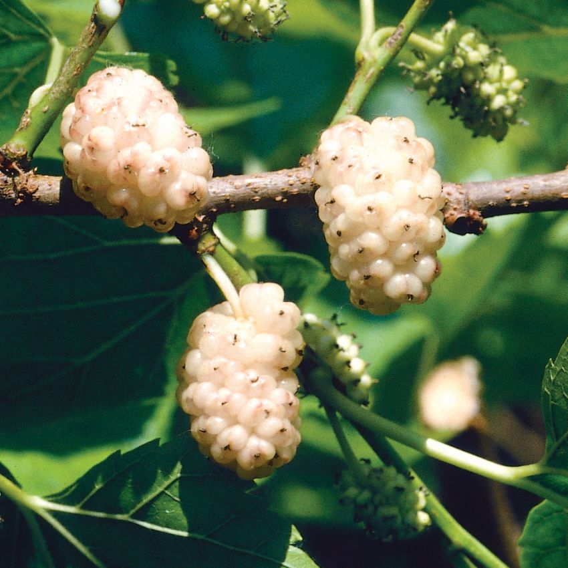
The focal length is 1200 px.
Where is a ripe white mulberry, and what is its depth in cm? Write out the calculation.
Pixel: (379, 211)
Edge pixels: (363, 120), (394, 310)
Apparent size = √((394 - 363)² + (310 - 120)²) = 193 px
Real size ≈ 2.1 cm
Distance = focal length · real size / apparent size = 1200 · 2.1 / 193 = 13.1 cm
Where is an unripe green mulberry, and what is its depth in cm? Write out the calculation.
Pixel: (471, 80)
Edge pixels: (432, 37), (514, 123)
Apparent size = √((514 - 432)² + (123 - 37)²) = 119 px
Real size ≈ 1.5 cm
Distance = focal length · real size / apparent size = 1200 · 1.5 / 119 = 15.1 cm
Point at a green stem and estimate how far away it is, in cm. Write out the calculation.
Pixel: (345, 446)
Edge pixels: (327, 406), (363, 485)
Apparent size = √((363 - 327)² + (485 - 406)²) = 87 px
Real size ≈ 1.1 cm
Distance = focal length · real size / apparent size = 1200 · 1.1 / 87 = 15.2 cm
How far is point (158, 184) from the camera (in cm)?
12.7
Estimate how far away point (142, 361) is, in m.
0.161
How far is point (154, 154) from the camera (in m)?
0.127
